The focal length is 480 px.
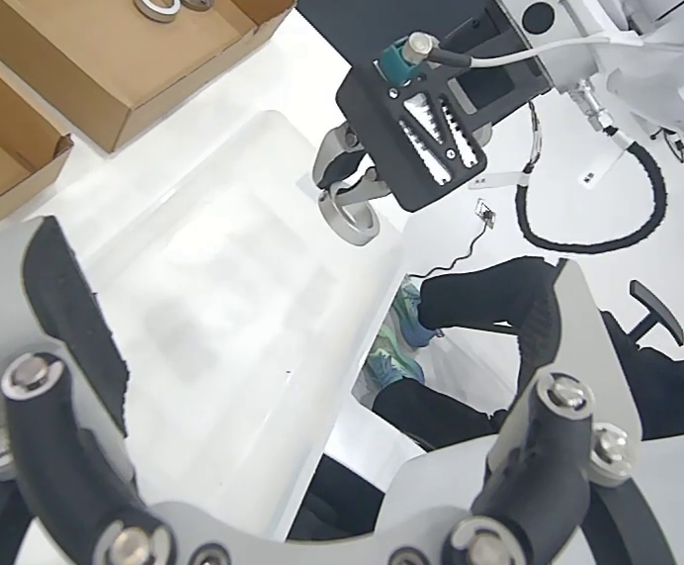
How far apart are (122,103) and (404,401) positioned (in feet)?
3.479

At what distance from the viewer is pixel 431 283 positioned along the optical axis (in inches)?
58.37

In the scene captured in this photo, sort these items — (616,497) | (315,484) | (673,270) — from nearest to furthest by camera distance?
1. (616,497)
2. (315,484)
3. (673,270)

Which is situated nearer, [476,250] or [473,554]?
[473,554]

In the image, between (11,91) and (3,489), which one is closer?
(3,489)

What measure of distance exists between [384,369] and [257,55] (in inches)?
38.76

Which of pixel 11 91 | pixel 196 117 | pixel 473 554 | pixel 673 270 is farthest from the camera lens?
pixel 673 270

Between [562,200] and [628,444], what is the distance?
328.8cm

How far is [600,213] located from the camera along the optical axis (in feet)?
11.175

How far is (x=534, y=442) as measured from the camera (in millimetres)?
85

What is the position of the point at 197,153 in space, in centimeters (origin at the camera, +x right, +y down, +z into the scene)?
(-14.8, -13.1, 46.7)

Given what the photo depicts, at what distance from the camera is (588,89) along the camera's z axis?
0.255 m

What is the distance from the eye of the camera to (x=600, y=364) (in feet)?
0.339

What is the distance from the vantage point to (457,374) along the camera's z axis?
168.5cm

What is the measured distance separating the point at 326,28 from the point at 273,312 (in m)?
1.006

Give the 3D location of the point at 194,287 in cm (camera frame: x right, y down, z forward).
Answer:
(-13.0, 0.5, 41.3)

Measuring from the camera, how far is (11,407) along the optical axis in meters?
0.069

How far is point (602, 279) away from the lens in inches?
116.07

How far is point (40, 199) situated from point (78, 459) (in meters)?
0.364

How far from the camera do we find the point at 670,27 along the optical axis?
8.62 inches

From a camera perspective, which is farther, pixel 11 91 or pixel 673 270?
pixel 673 270

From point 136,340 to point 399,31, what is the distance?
1052mm

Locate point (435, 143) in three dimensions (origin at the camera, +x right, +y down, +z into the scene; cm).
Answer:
(3.8, -5.6, 19.0)
